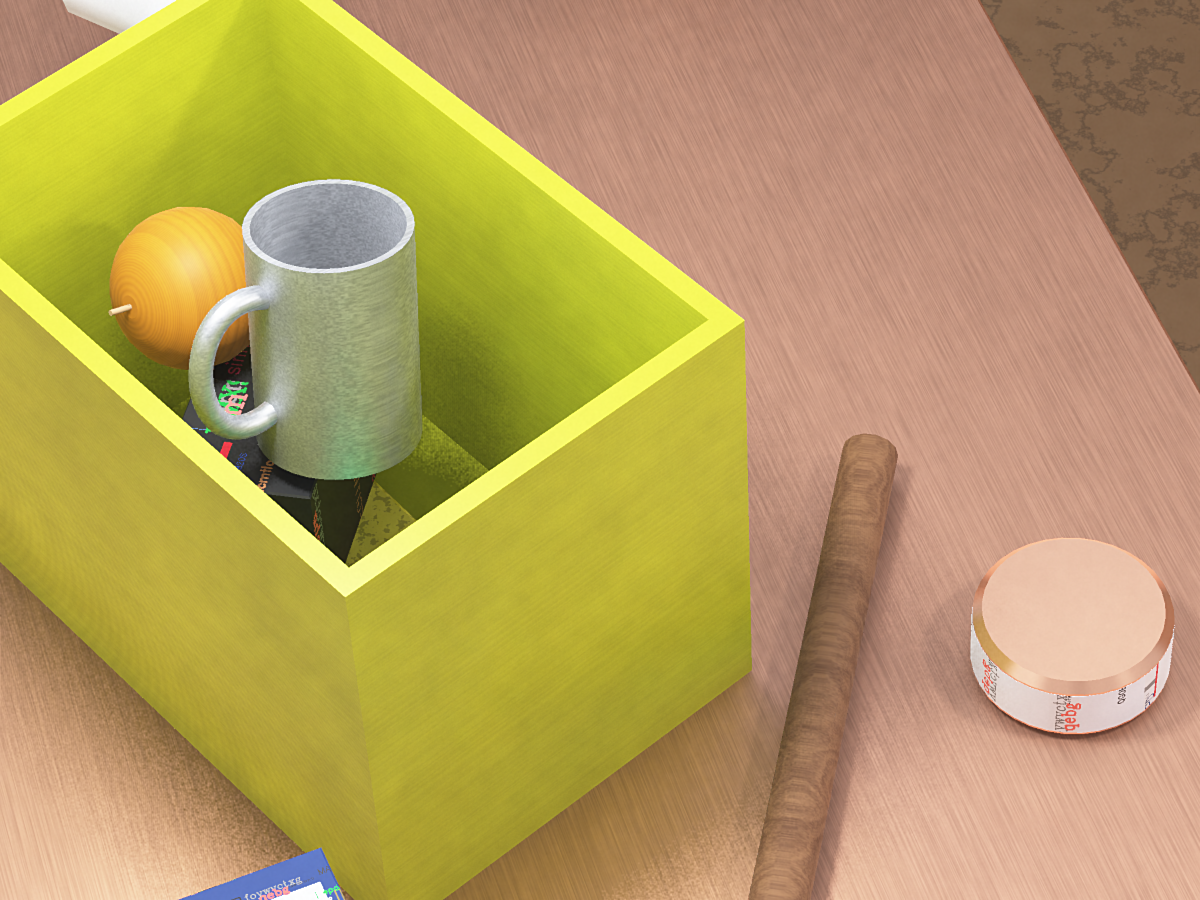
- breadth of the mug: 0.1 m.
